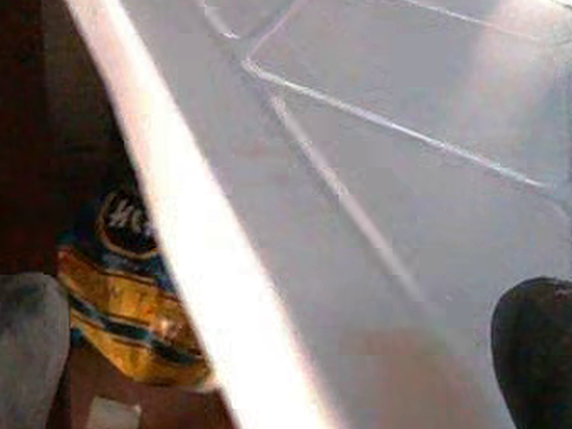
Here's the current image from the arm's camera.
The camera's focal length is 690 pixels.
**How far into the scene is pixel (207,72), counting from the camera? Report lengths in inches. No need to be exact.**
8 in.

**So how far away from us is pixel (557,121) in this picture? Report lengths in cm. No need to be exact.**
Pixel (557,121) sits about 22 cm away.

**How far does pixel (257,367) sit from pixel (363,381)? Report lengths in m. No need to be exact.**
Around 0.02 m.

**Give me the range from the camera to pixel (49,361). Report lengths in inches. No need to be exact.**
4 in.

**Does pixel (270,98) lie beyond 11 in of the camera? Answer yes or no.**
No.

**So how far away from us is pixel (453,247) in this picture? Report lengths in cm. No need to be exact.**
Around 16 cm.

